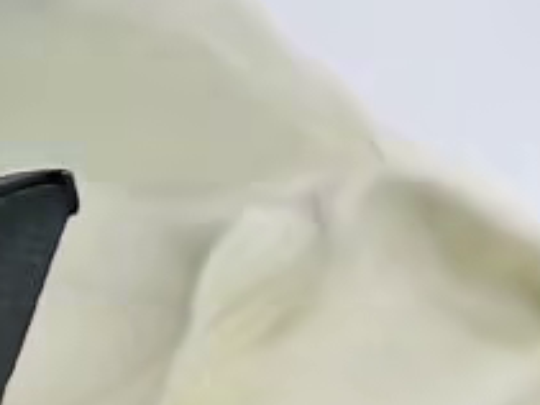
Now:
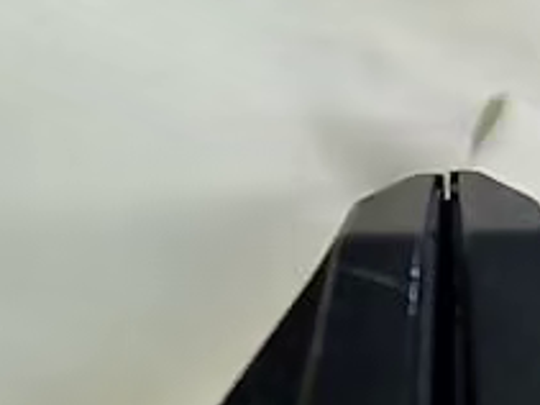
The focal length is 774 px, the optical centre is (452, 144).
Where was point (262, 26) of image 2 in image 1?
[274, 230]
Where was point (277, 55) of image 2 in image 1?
[284, 247]
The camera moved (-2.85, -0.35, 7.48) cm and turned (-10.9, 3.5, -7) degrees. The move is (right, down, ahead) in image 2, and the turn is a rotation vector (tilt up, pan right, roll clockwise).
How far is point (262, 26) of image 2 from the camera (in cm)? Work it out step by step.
Same point in image 1: (274, 230)
Lens distortion: small
With the camera's turn undone = (274, 230) rotated by (10.9, -3.5, 7) degrees = (223, 57)
Shift in x = 223 - 262 = -39 px
Pixels from centre = 223 - 452 = -229 px
Depth = (focal length * move right - pixels from centre * move ahead) / shift = (774 * (-2.85) - (-229) * 7.48) / (-39) = (-2205.9 - (-1712.92)) / (-39) = -492.98 / (-39) = 12.6 cm
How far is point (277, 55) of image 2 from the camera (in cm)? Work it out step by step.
Same point in image 1: (284, 247)
Lens distortion: small
With the camera's turn undone = (284, 247) rotated by (10.9, -3.5, 7) degrees = (232, 75)
Shift in x = 232 - 277 = -45 px
Pixels from centre = 232 - 452 = -220 px
Depth = (focal length * move right - pixels from centre * move ahead) / shift = (774 * (-2.85) - (-220) * 7.48) / (-45) = (-2205.9 - (-1645.6)) / (-45) = -560.3 / (-45) = 12.5 cm
